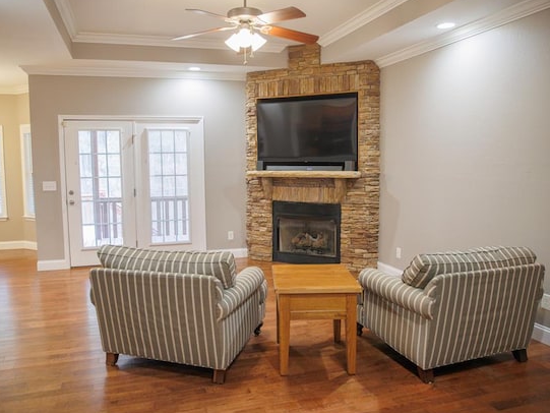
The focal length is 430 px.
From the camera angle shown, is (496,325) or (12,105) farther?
(12,105)

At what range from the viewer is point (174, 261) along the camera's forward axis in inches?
107

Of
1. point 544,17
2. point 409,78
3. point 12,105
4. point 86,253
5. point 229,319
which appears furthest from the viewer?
point 12,105

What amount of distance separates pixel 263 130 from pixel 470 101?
2.69m

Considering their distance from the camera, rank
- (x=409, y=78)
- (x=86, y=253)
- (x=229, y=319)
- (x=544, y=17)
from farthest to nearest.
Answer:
(x=86, y=253), (x=409, y=78), (x=544, y=17), (x=229, y=319)

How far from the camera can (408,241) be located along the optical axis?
16.5 feet

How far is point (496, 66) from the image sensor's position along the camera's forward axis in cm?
376

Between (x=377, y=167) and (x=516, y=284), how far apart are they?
2.75 meters

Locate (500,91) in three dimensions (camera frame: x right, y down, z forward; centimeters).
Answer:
(190, -98, 374)

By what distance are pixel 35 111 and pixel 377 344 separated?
4.98m

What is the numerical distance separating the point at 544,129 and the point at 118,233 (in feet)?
16.5

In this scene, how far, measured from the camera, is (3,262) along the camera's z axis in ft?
20.5

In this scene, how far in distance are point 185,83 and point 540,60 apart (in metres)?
4.23

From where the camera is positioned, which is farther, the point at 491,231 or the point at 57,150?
the point at 57,150

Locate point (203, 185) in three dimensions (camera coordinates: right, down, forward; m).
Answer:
(-1.03, -0.30, 6.21)

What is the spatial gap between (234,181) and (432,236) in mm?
2901

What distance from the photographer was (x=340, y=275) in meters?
3.18

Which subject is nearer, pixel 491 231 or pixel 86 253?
pixel 491 231

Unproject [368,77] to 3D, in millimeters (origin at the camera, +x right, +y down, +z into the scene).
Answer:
(1141, -1574, 5340)

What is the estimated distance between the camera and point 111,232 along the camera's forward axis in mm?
5907

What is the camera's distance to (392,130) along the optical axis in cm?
519

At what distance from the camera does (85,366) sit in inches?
120

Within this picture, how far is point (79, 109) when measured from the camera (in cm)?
561
